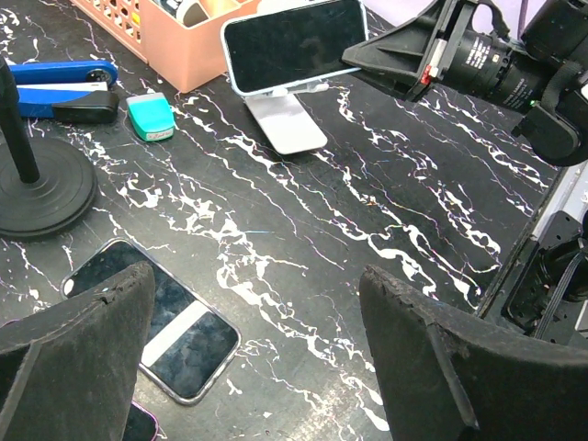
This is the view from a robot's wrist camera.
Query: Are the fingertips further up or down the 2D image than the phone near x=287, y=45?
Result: The fingertips are further down in the 2D image.
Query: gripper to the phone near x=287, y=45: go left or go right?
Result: I'd say right.
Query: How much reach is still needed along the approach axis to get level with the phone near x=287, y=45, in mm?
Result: About 308 mm.
